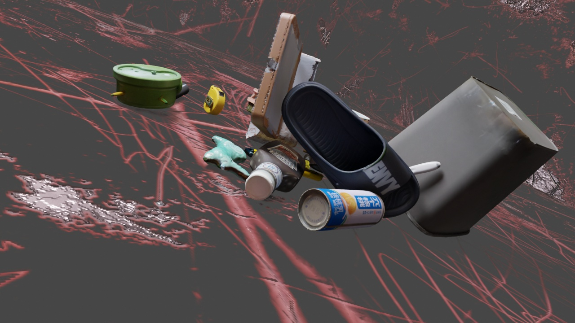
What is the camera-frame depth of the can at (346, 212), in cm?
55.7
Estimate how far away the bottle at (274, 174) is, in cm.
60.9
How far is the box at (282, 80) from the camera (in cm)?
73.1
